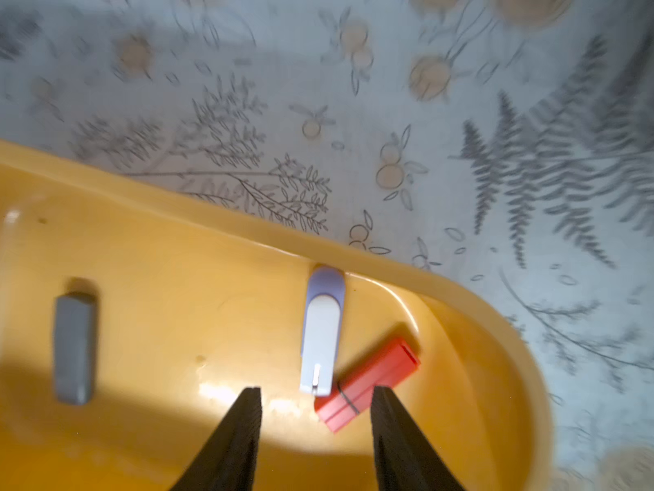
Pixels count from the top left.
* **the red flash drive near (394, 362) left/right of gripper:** right
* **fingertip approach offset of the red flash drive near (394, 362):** 0.034 meters
